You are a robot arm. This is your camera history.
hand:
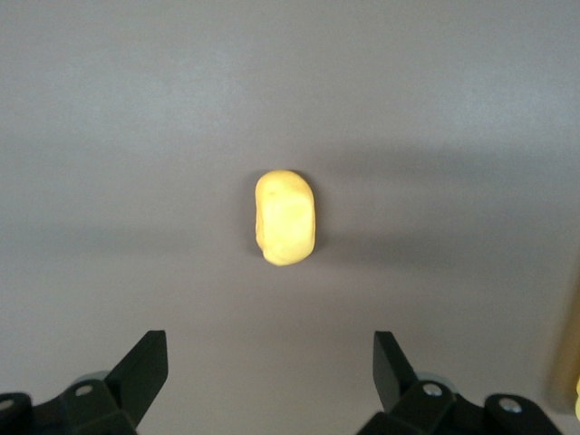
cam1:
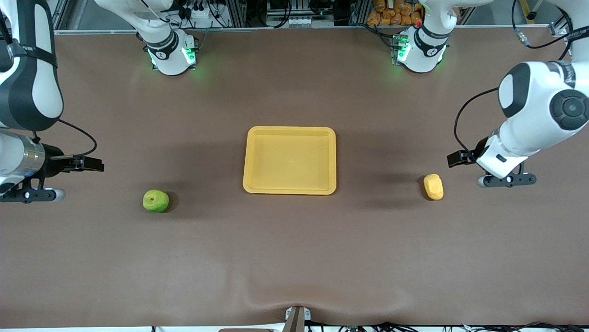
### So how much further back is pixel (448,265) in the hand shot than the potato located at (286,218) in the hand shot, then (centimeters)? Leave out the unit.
5.4

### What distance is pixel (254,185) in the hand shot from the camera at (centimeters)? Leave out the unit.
35.8

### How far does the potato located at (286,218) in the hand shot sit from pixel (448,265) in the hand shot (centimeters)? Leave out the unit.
18.6

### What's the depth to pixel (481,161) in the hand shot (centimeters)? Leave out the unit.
34.6

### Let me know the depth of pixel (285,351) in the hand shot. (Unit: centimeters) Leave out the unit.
40.5

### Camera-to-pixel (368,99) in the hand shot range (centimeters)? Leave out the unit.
33.4

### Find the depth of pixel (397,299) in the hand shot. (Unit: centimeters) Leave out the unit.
38.5

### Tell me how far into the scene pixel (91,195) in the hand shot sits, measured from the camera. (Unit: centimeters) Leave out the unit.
36.7

